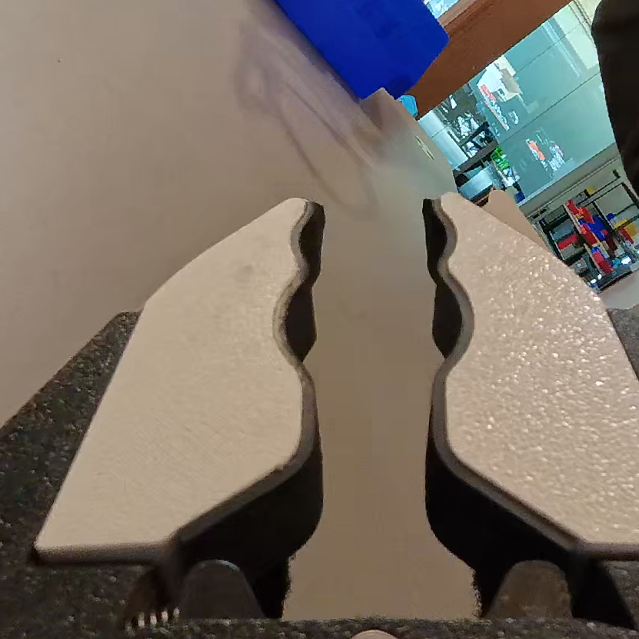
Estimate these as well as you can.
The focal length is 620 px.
(1) Let me know how far beyond the spot at (202, 450) the spot at (381, 264) sits along the viewing direction. [metres]
Solution: I'd say 0.307 m.
(2) From where the camera is, is the spot at (9, 512) the more distant one compared to the spot at (370, 296)? (yes/no)
Solution: no
(3) Say the depth of the spot at (156, 510). [metres]
Solution: Its depth is about 0.071 m.
(4) If I drew a straight line from the spot at (9, 512) to the spot at (381, 264), how long would it be? [metres]
Solution: Somewhere around 0.325 m.
(5) Measure how far the spot at (370, 296) and the spot at (108, 521) are from each other. [metres]
Solution: roughly 0.280 m
(6) Compute the depth of the spot at (108, 521) in camera coordinates. [metres]
Solution: It's about 0.070 m away.
(7) Please give distance of the spot at (425, 185) from the spot at (156, 510). [metres]
Solution: About 0.572 m apart.
